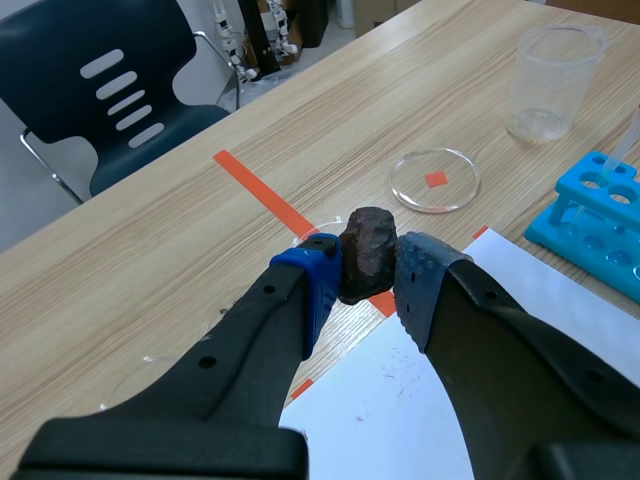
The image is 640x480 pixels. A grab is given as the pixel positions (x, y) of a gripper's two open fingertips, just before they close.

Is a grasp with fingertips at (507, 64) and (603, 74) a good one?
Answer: Yes

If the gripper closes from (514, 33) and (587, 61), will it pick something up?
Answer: No

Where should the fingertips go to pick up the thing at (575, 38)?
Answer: [[504, 66], [604, 76]]

